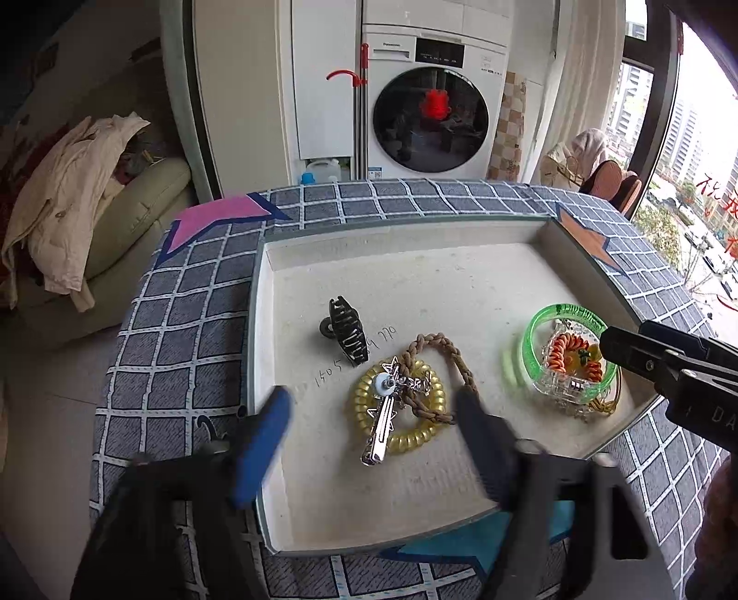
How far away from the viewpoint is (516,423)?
0.15m

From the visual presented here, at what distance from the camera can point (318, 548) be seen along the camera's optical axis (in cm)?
8.7

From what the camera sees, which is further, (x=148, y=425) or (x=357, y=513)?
(x=148, y=425)

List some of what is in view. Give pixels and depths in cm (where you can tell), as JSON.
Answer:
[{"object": "white tray", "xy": [415, 276], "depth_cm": 22.6}, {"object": "silver clip", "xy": [380, 434], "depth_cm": 13.2}, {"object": "yellow coil hair tie", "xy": [415, 436]}, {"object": "braided brown cord", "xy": [442, 364]}]

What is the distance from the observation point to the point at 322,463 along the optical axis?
5.37 inches

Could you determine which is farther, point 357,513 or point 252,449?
point 357,513

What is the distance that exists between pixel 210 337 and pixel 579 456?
0.891 ft

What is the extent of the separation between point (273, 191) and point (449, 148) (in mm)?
1027

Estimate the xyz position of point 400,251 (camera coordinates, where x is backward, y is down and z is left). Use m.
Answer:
(-0.243, -0.056, -0.024)

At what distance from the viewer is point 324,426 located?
150 mm

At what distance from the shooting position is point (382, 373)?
154mm

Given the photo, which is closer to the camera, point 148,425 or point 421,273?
point 148,425

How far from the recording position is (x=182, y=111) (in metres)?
0.58

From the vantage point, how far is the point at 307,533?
0.11 meters

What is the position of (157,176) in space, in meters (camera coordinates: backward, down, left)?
(-0.601, -0.423, 0.649)

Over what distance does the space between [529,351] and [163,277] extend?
327mm

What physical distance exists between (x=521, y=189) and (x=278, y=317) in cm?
38.6

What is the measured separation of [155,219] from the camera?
1.871 ft
